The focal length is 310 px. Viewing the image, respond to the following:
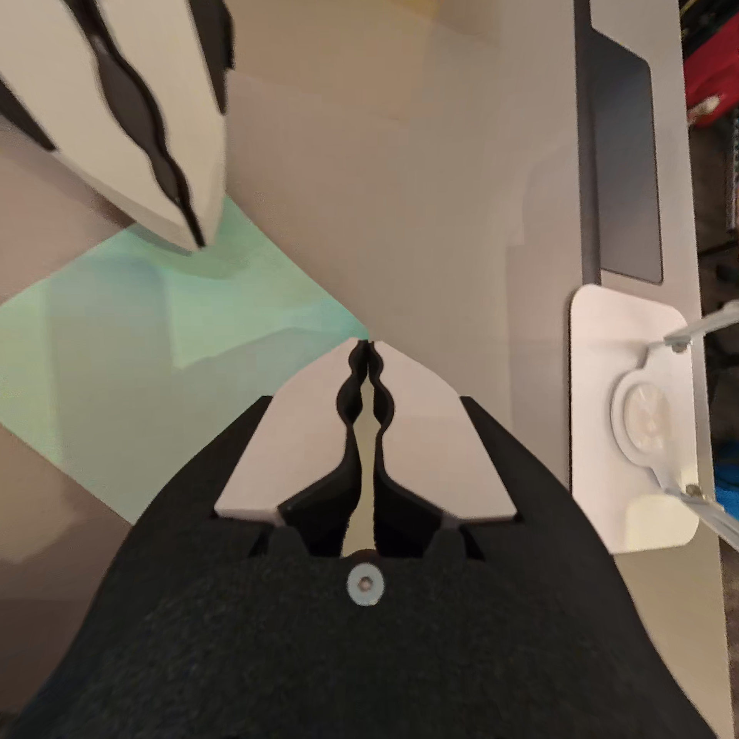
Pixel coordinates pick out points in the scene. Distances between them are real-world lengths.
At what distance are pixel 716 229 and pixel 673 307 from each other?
2.115 m

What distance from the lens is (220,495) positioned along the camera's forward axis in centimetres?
6.6

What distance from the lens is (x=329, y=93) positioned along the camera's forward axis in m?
0.210

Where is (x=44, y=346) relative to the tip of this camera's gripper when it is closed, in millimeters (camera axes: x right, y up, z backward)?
(-155, 0, -5)

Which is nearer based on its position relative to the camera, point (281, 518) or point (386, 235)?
point (281, 518)

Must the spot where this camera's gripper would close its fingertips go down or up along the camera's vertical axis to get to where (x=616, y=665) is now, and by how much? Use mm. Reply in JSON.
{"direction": "down", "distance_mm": 50}

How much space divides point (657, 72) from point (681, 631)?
0.575m

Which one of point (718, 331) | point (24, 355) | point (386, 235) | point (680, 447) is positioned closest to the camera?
point (24, 355)

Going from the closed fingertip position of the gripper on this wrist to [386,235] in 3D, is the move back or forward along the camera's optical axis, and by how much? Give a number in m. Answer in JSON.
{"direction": "forward", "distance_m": 0.073}

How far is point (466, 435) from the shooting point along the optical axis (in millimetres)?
82

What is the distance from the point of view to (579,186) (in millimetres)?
288

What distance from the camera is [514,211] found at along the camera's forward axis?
25.8 cm

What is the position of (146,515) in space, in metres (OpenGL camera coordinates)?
(-0.045, -0.029, -0.062)

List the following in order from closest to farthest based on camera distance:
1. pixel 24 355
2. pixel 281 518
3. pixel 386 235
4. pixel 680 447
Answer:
pixel 281 518 < pixel 24 355 < pixel 386 235 < pixel 680 447

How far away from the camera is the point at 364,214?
0.212 meters

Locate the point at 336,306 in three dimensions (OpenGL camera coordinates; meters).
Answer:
(-0.021, 0.040, -0.200)

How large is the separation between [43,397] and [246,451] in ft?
0.467

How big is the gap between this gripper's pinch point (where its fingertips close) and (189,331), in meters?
0.102

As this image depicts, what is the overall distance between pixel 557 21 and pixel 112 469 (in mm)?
510

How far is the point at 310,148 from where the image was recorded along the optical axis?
0.203 meters

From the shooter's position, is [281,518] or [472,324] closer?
[281,518]

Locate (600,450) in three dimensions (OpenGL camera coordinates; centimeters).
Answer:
(19.5, -6.9, -26.2)

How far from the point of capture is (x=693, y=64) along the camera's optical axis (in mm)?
1486

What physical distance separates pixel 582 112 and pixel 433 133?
18.0cm

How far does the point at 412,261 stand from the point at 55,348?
207mm

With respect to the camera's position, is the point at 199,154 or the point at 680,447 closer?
the point at 199,154

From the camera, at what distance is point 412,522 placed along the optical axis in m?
0.069
